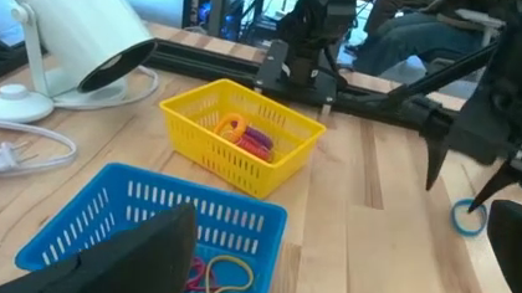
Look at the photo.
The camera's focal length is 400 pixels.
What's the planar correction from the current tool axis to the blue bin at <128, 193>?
Left: 0.164 m / down: 0.094 m.

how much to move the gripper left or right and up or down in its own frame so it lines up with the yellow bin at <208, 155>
Left: 0.120 m / down: 0.096 m.

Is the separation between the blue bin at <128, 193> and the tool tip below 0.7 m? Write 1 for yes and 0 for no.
1

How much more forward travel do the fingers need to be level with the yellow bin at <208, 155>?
Approximately 0.298 m.

